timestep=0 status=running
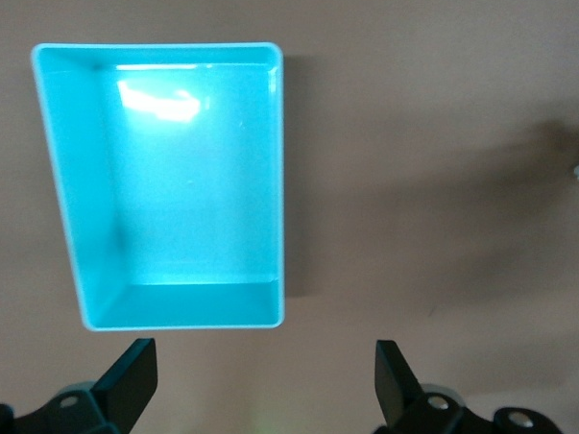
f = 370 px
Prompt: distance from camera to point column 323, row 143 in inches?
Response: 19.4

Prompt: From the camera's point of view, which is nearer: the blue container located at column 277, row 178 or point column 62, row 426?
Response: point column 62, row 426

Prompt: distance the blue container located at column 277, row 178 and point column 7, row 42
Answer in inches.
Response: 14.3

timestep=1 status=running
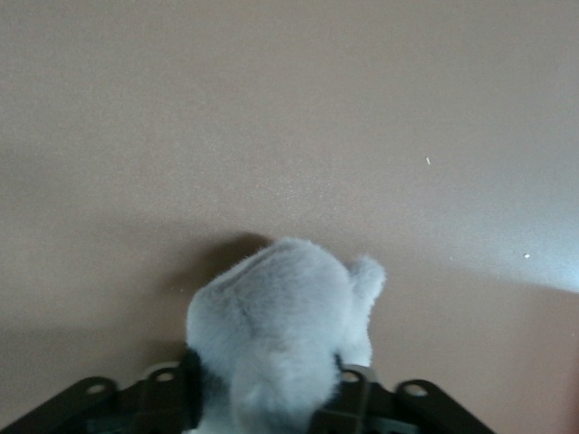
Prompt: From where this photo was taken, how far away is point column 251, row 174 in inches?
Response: 6.7

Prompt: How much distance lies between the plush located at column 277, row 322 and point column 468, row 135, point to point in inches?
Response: 7.3

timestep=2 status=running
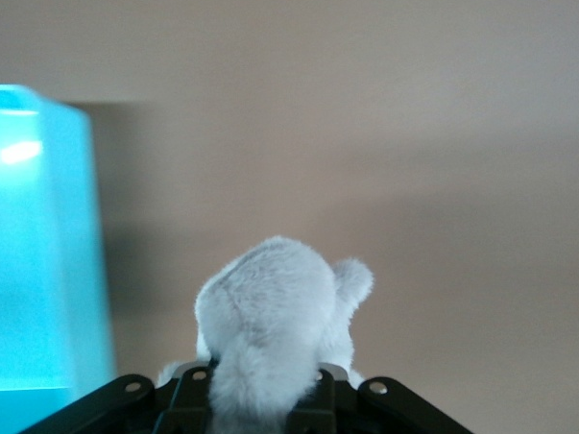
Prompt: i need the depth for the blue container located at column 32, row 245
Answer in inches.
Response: 14.7

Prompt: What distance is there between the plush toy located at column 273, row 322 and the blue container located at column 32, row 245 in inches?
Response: 13.9

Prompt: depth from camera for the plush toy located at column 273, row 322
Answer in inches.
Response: 5.1

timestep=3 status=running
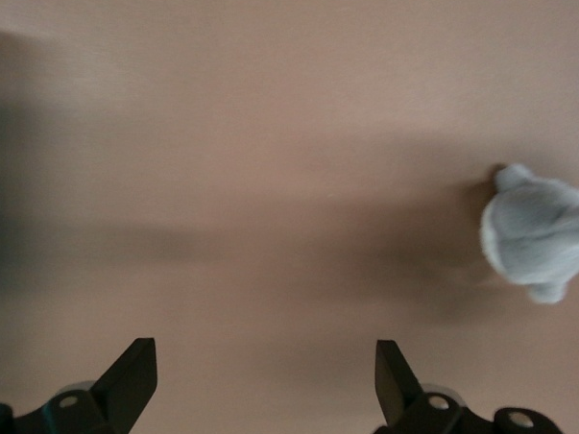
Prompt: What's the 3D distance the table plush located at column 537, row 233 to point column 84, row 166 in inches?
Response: 13.3

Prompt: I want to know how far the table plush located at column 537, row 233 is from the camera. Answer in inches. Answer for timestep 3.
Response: 10.5

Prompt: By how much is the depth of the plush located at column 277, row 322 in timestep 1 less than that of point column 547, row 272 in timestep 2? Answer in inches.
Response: 12.3

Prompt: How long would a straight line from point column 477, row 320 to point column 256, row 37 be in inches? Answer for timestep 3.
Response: 12.7

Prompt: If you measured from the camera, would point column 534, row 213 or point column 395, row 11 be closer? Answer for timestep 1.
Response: point column 395, row 11

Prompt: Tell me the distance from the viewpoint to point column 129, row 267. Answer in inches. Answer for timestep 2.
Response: 15.2

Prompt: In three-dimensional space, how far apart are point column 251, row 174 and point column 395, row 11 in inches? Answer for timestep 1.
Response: 4.8

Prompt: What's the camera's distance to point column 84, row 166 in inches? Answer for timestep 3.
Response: 11.0

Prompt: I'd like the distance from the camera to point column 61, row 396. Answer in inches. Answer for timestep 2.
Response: 15.7

